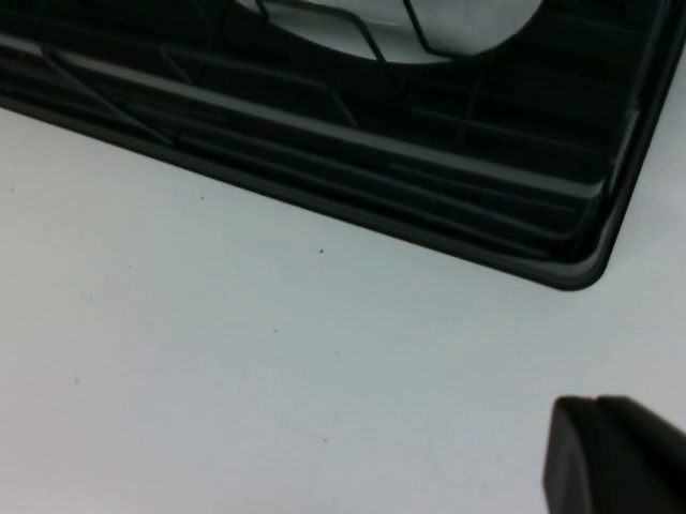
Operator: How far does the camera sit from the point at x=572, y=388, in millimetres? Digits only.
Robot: 297
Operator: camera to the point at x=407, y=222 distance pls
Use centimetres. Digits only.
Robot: 31.4
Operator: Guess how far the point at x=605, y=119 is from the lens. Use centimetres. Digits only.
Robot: 27.8
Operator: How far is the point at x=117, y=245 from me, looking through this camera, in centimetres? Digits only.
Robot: 38.0
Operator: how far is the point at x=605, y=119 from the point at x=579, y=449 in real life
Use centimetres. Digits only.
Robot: 21.6
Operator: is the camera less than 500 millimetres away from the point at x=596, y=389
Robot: Yes.
